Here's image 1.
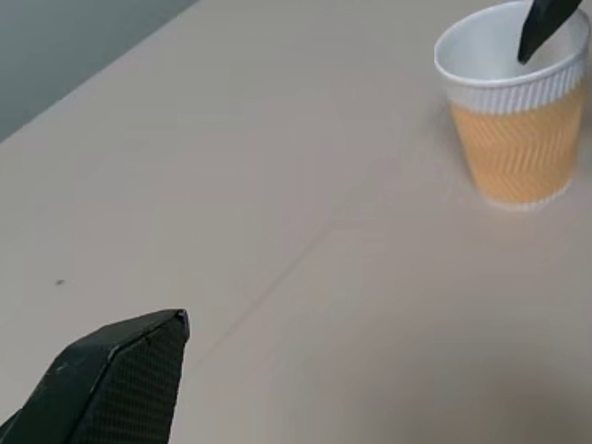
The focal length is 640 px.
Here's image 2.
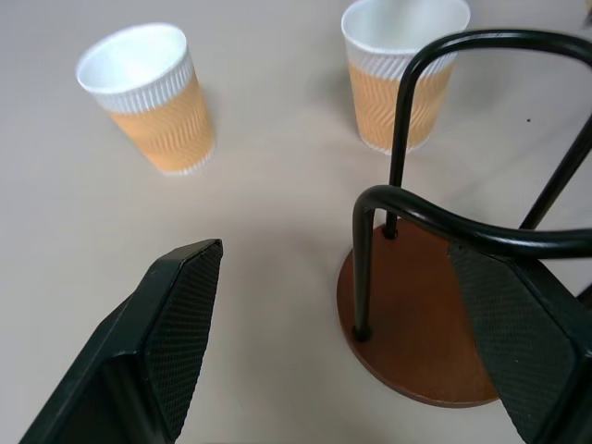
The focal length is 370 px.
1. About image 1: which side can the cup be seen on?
right
